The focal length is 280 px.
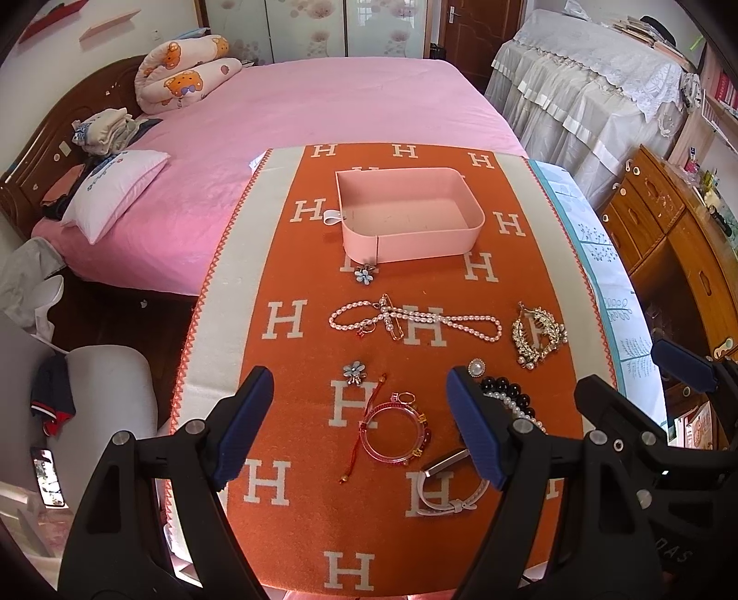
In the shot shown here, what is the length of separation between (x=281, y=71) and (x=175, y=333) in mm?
1601

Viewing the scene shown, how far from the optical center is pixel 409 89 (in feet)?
3.380

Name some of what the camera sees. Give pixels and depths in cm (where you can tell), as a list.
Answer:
- clear pink bangle (395, 432)
- tabletop (222, 296): 31.6 cm
- white watch band (450, 489)
- empty pink tray (411, 240): 31.1 cm
- small flower brooch (354, 372): 25.6 cm
- pearl necklace (415, 321)

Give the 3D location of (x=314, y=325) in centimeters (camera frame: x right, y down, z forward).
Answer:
(-5.0, 3.7, 29.7)

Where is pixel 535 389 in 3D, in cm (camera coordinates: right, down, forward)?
(18.5, 10.6, 25.0)

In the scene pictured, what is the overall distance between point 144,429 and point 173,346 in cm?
65.8

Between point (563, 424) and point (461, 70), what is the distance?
143.97 inches

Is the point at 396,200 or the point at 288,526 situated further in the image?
the point at 396,200

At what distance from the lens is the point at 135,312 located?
102.2 centimetres

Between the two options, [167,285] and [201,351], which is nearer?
[201,351]

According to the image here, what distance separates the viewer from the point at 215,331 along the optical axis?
291mm

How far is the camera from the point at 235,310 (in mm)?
306

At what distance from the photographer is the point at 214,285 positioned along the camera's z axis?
324mm

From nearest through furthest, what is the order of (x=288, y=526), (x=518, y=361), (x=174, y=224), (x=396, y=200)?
(x=288, y=526) < (x=518, y=361) < (x=396, y=200) < (x=174, y=224)

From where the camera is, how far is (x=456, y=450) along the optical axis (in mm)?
213

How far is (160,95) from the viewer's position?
3.492 feet

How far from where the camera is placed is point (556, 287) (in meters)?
0.318

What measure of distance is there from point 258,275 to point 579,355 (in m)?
0.411
